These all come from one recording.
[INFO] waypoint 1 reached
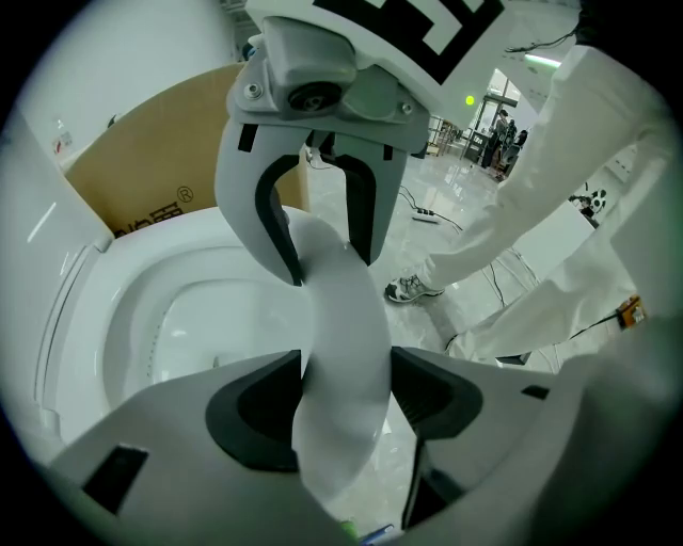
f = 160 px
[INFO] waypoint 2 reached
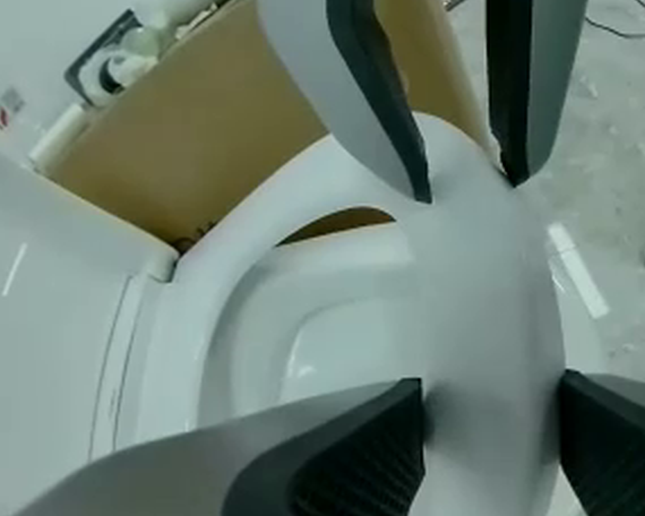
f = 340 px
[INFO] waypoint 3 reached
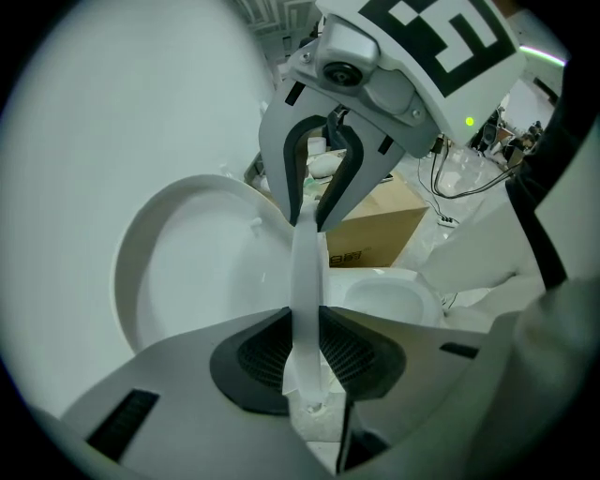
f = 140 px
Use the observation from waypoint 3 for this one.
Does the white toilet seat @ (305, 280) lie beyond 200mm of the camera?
No
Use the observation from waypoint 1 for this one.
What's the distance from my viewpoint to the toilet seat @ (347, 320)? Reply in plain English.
Around 97mm.
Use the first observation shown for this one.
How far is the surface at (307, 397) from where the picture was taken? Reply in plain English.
Maybe 76mm.
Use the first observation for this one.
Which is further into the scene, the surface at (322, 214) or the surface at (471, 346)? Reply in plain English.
That would be the surface at (322, 214).
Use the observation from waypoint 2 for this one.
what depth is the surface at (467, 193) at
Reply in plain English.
About 111mm.
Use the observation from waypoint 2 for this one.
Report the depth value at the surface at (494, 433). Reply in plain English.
The depth is 84mm.
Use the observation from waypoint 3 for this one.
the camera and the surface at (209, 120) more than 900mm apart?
No
